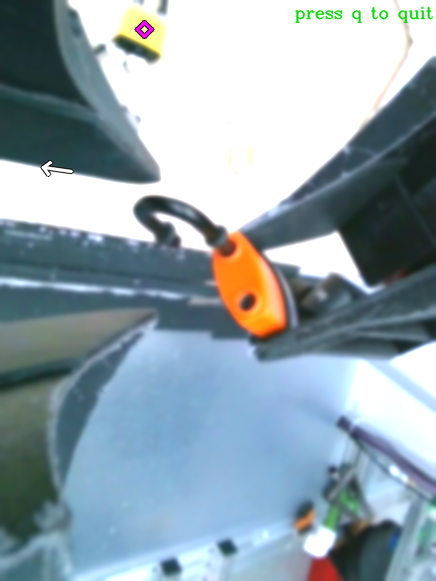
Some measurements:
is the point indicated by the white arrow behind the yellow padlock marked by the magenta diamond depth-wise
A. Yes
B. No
B
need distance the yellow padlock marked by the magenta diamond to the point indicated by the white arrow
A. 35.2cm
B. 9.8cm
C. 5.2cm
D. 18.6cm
A
